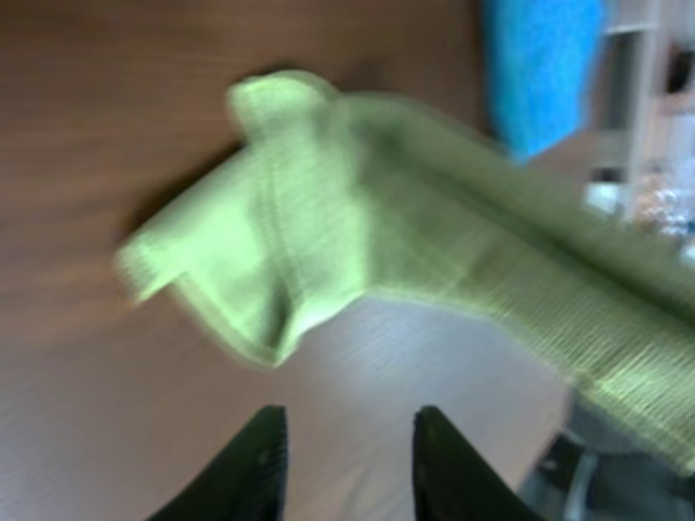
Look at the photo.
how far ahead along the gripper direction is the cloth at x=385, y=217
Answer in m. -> 0.167 metres
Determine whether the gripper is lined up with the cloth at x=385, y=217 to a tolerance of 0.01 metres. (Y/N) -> N
